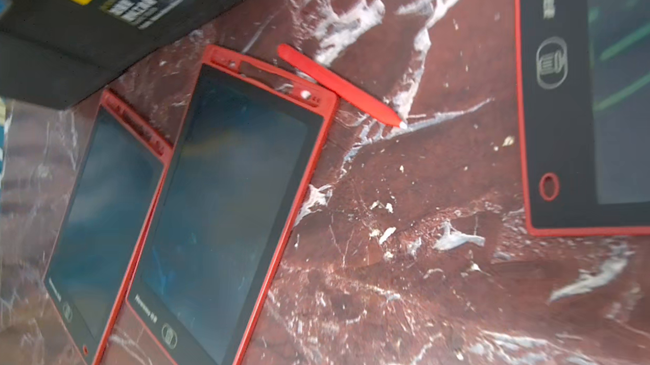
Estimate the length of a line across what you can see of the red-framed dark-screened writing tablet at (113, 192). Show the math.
Real span ≈ 22.3 cm
Edges: (68, 333), (139, 116)
Apparent span = √((139 - 68)² + (333 - 116)²) = 228 px
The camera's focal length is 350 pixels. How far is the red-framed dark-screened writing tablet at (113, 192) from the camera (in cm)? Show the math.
Depth = focal length × real span / apparent span = 350 × 22.3 / 228 = 34.2 cm
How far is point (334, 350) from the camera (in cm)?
21.0
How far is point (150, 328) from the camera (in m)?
0.294
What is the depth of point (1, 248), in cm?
48.1
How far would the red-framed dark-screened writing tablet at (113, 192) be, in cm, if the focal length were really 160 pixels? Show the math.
Depth = focal length × real span / apparent span = 160 × 22.3 / 228 = 15.6 cm
